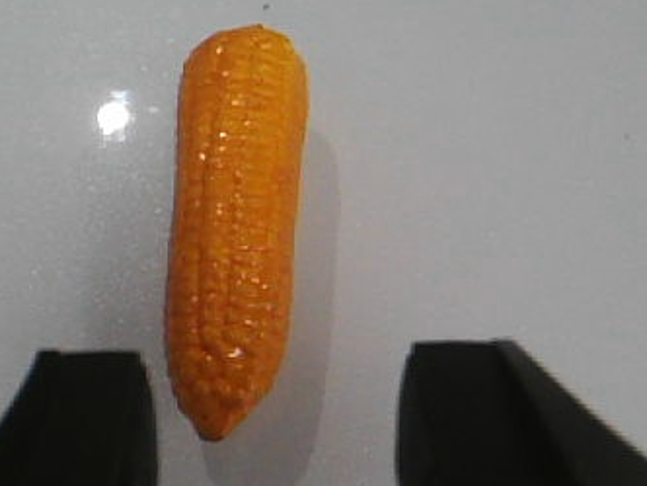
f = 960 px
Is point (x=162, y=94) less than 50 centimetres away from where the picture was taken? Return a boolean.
true
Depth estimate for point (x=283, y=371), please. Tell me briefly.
31.9 centimetres, roughly.
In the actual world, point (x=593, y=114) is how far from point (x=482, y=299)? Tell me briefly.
Somewhere around 8.4 centimetres.
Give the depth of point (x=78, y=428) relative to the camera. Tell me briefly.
Roughly 9.6 centimetres from the viewpoint.
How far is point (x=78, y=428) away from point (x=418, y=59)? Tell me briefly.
Approximately 28.9 centimetres.
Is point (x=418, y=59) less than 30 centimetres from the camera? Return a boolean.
false
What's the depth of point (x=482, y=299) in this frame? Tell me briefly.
It's roughly 32.9 centimetres from the lens.
